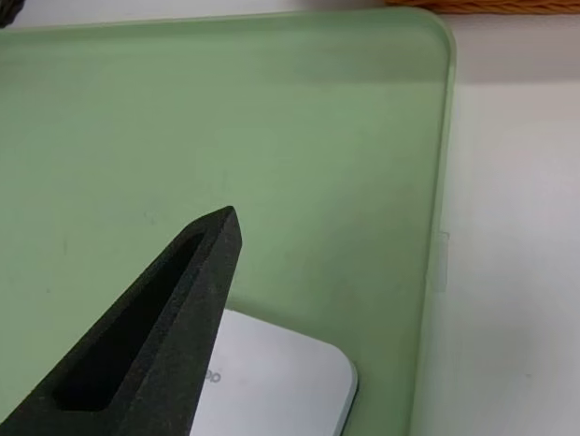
Depth to the spot at pixel (443,143), please.
(A) 171 mm (B) 309 mm (C) 95 mm (D) 557 mm
B
Pick the nearer of the spot at pixel (190,392) and the spot at pixel (432,344).
(A) the spot at pixel (432,344) (B) the spot at pixel (190,392)
B
How far off is the spot at pixel (479,320) from whoever took this picture?
(A) 273 mm (B) 435 mm
A
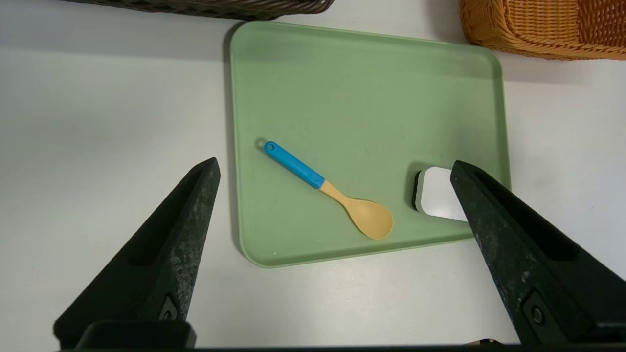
Depth to the spot at pixel (362,185), please.
(A) 384 mm (B) 747 mm
A
Pick the nearer of the spot at pixel (322,334) and the spot at pixel (87,40).
(A) the spot at pixel (322,334) (B) the spot at pixel (87,40)
B
How far off is the spot at pixel (253,210) from whoever took this picture?
(A) 341 mm (B) 971 mm (C) 576 mm (D) 202 mm
A
